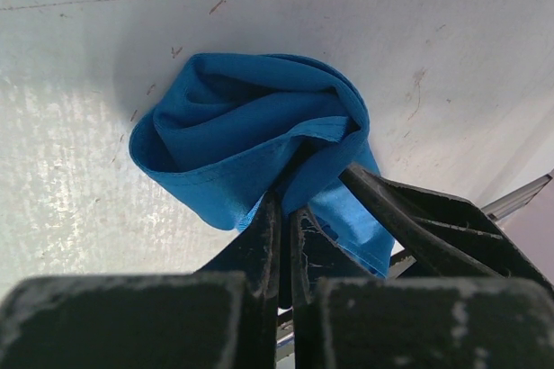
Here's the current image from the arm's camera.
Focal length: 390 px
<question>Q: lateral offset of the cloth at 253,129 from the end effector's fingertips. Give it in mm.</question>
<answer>left by 12</answer>
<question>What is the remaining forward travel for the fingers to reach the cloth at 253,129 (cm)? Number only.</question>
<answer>0.6</answer>
